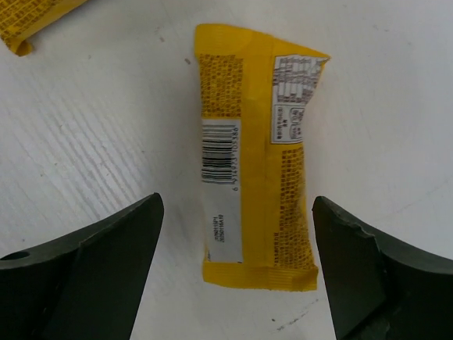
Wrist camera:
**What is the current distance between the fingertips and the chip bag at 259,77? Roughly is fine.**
6 cm away.

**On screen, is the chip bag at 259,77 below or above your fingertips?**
The chip bag at 259,77 appears above the fingertips in the photo.

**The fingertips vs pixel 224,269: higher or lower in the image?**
In the image, the fingertips appear higher than pixel 224,269.

